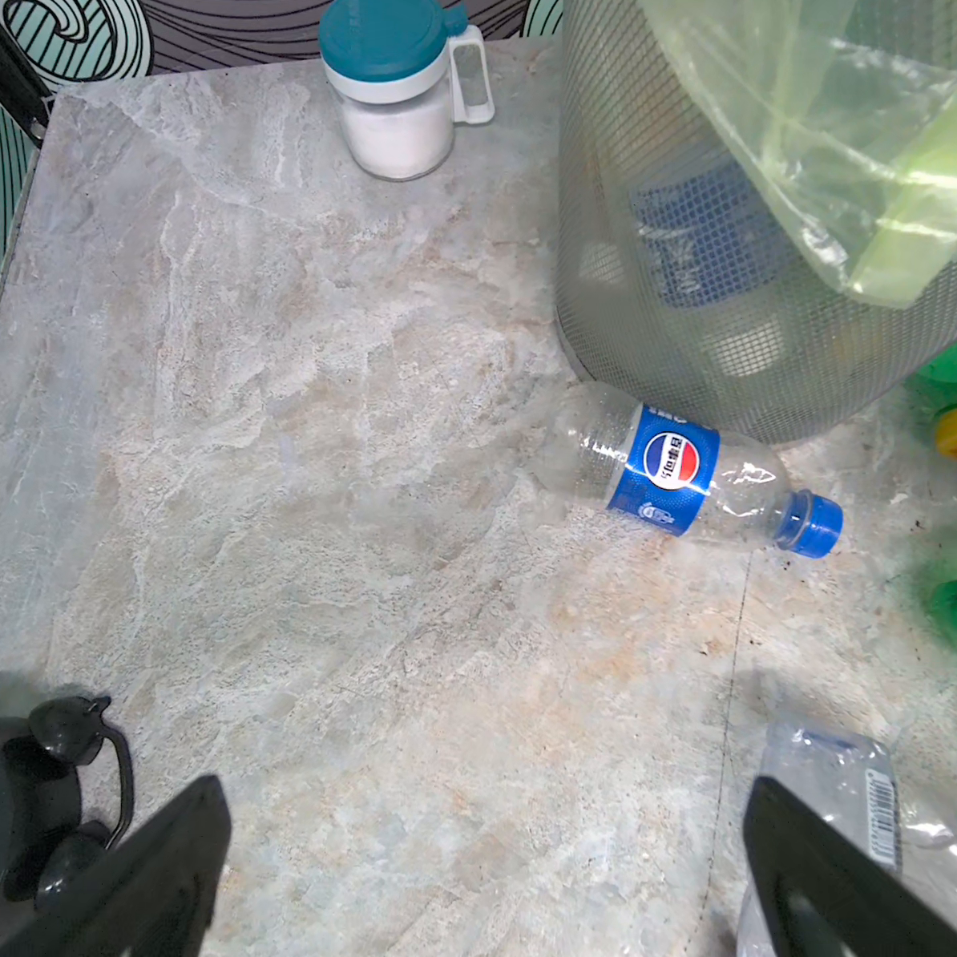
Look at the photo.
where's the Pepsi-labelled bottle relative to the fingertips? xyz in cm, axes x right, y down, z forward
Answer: (7.2, -6.6, 17.7)
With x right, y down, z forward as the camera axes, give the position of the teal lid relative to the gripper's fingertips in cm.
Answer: (-6.6, -32.6, 25.4)
